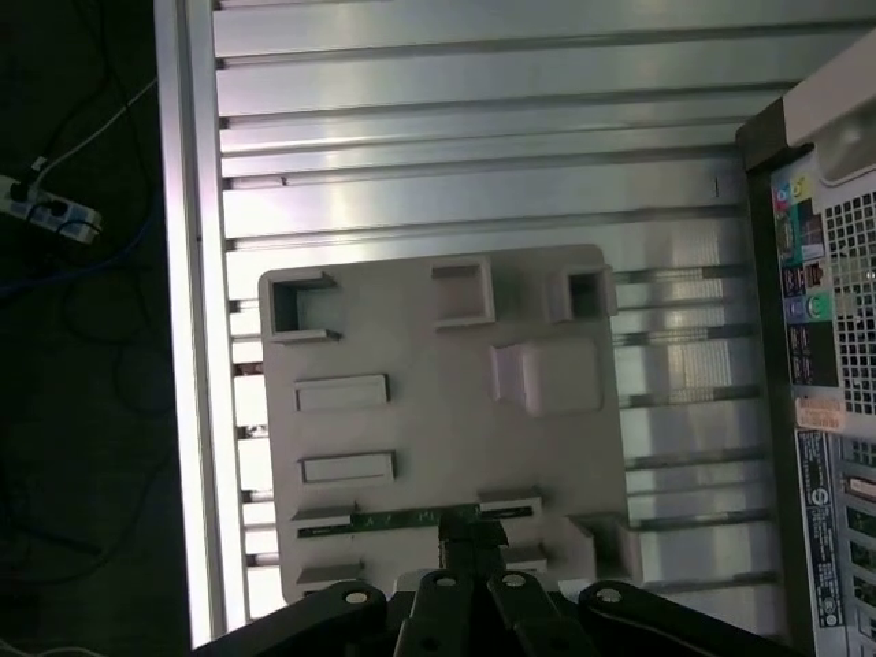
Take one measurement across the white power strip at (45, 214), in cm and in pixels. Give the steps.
Physical size ≈ 7.2 cm
Opposite edges: (41, 226), (53, 194)
Size in pixels = √((53 - 41)² + (226 - 194)²) = 34 px
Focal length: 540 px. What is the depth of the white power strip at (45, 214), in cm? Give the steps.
Depth = focal length × physical size / size in pixels = 540 × 7.2 / 34 = 114.4 cm
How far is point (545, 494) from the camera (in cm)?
33.5
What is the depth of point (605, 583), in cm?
11.5
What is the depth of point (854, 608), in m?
0.318
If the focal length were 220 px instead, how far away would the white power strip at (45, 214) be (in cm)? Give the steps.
Depth = focal length × physical size / size in pixels = 220 × 7.2 / 34 = 46.6 cm
